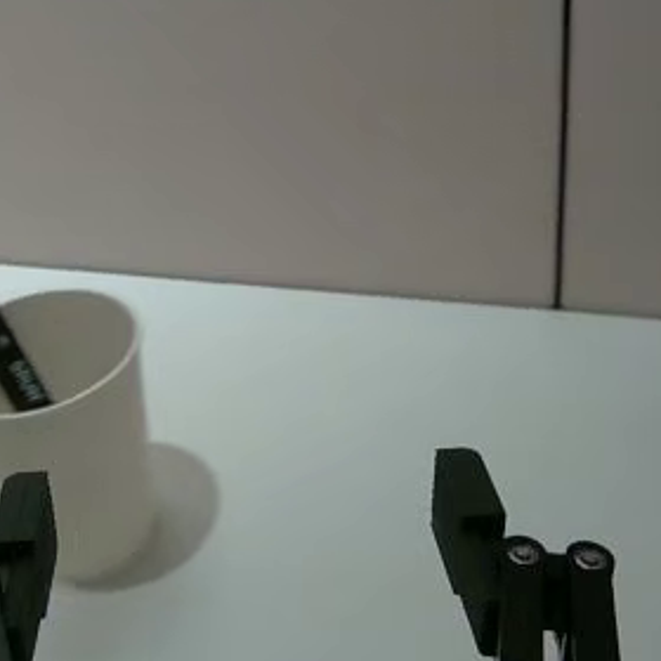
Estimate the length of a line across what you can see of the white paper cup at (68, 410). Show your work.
Real size ~ 12.8 cm
Endpoints: (4, 302), (148, 546)
Apparent size = sqrt((148 - 4)**2 + (546 - 302)**2) = 283 px
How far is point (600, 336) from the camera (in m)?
0.51
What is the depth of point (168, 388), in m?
0.53
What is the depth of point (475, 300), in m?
0.55
